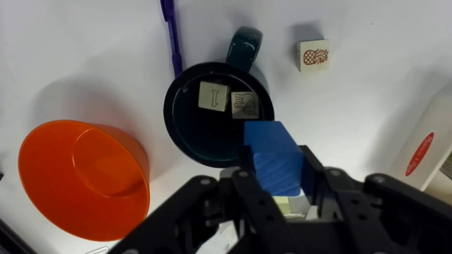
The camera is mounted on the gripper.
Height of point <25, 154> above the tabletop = 6.3cm
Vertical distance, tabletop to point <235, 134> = 4.1cm
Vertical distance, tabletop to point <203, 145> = 6.9cm
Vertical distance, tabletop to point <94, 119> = 0.0cm
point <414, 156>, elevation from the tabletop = 2.7cm
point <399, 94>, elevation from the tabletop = 0.0cm
